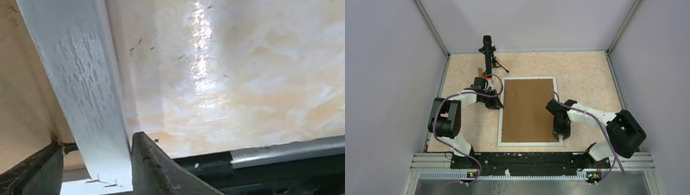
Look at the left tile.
### Estimate how far from the lens the rail at (59,0) is. Reply in plain English.
9.0cm.

### At what distance from the camera does pixel (151,148) appear? Reply in plain English.
The camera is 12.6cm from pixel (151,148).

### Compute the depth of pixel (125,163) in camera coordinates. Reply in plain English.
14.9cm or so.

### What is the direct line distance between pixel (125,163) and the rail at (59,0)? Reply in plain English.
approx 7.6cm

### For the log: distance between pixel (230,46) and pixel (193,15)? Reply in plain English.
roughly 2.2cm

### How much distance separates the camera from pixel (230,46)? Reply in plain English.
Pixel (230,46) sits about 14.2cm away.

### Judging by depth only, is pixel (193,15) nearer to the viewer than pixel (207,77)? Return a boolean.
true

### What is the depth value of pixel (188,48)? Reply in plain English.
The depth is 13.8cm.

